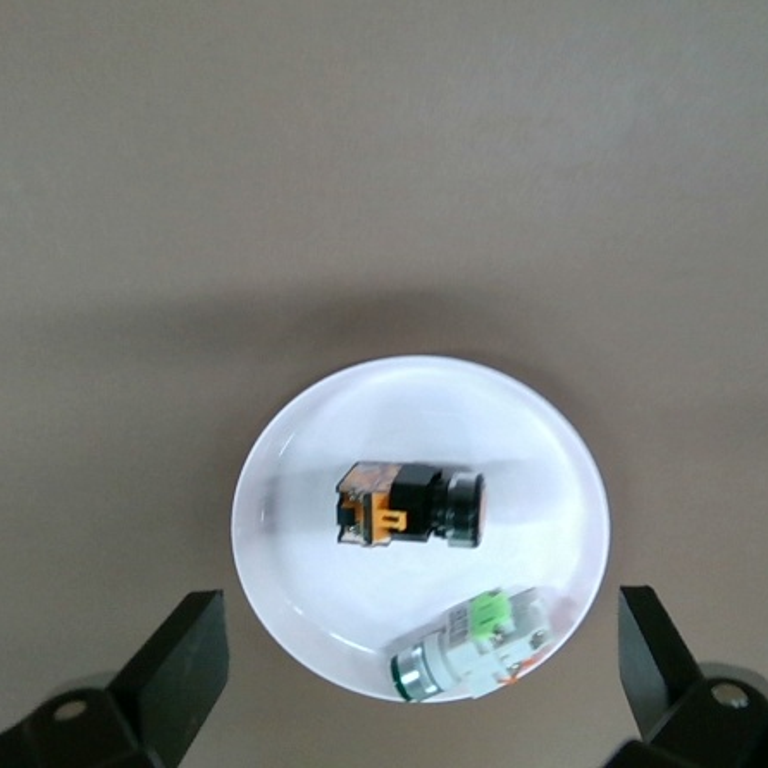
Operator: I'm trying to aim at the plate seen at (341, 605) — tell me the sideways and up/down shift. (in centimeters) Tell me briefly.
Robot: Slide 5.2 cm to the left and 9.0 cm down.
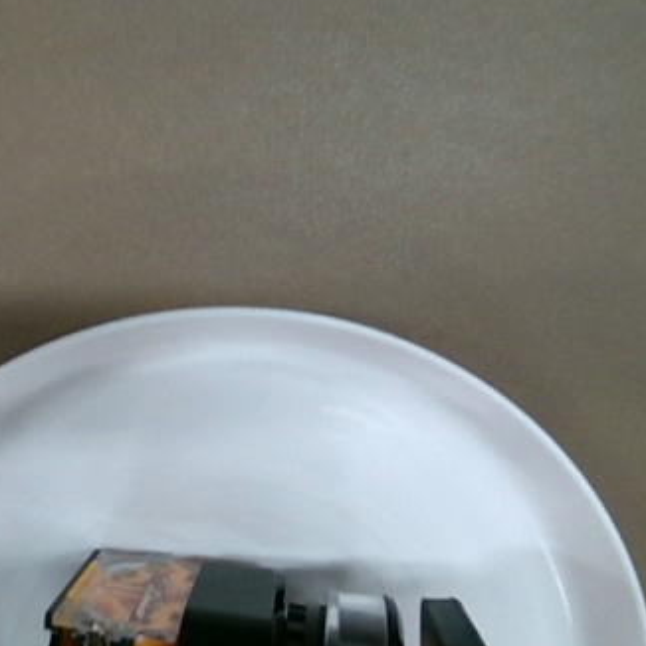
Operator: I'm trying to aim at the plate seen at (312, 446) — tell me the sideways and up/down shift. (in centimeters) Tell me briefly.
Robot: Slide 2.6 cm to the right and 3.5 cm up.
